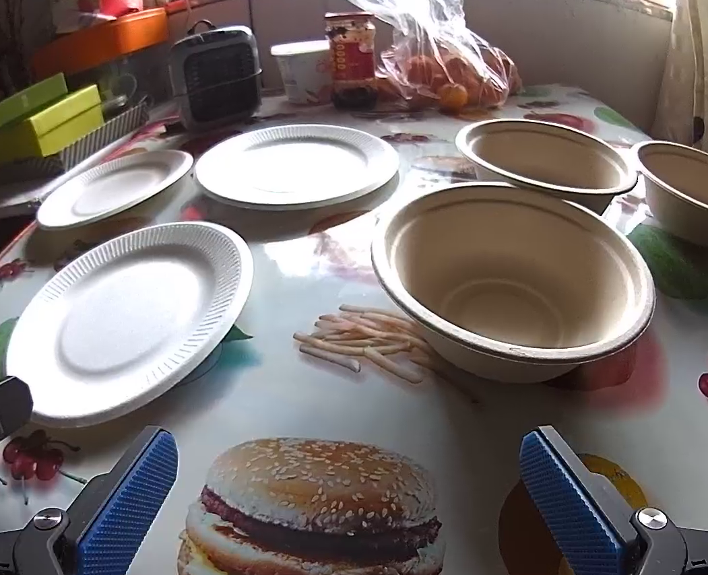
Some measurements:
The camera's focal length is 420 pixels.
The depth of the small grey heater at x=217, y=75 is 0.460 m.
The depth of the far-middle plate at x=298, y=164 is 0.364 m.
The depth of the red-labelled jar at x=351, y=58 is 0.473 m.
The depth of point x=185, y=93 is 0.453 m.
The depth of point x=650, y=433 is 0.141 m.
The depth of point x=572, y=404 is 0.159 m.
